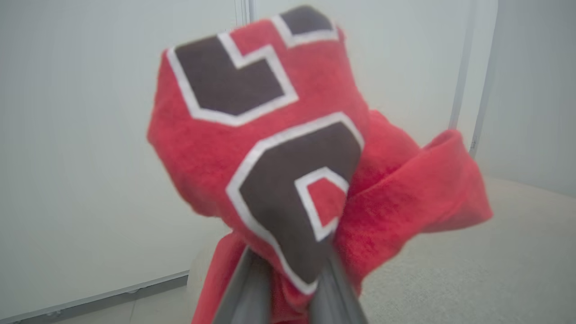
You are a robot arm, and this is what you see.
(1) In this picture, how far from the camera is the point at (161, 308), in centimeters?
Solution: 66.7 centimeters
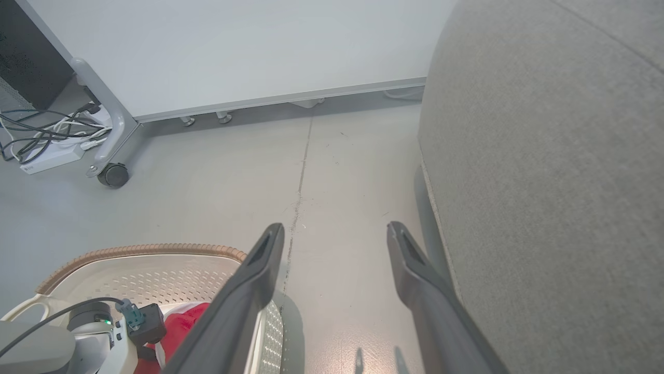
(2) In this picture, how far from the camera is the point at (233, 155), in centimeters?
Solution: 60.6 centimeters
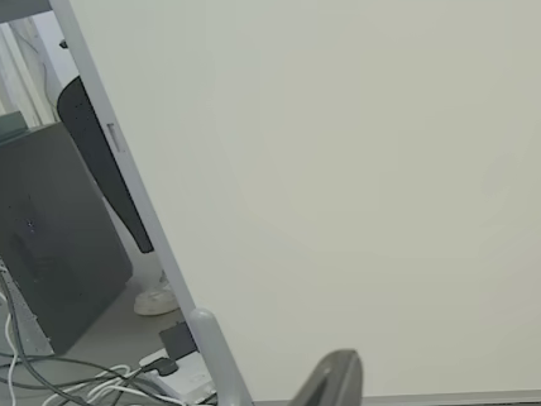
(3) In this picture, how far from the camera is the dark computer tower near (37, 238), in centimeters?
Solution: 158.4 centimeters
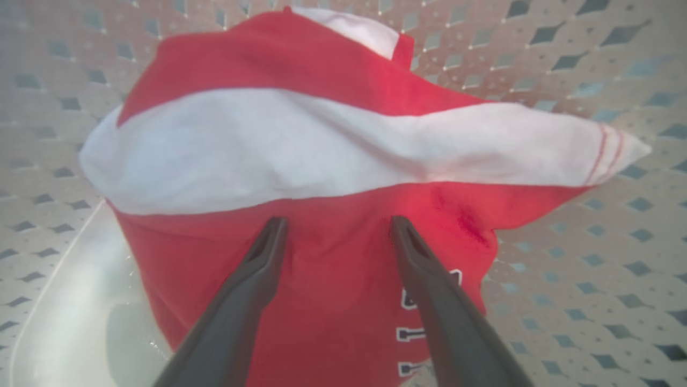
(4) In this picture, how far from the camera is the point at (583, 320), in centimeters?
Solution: 10.4 centimeters
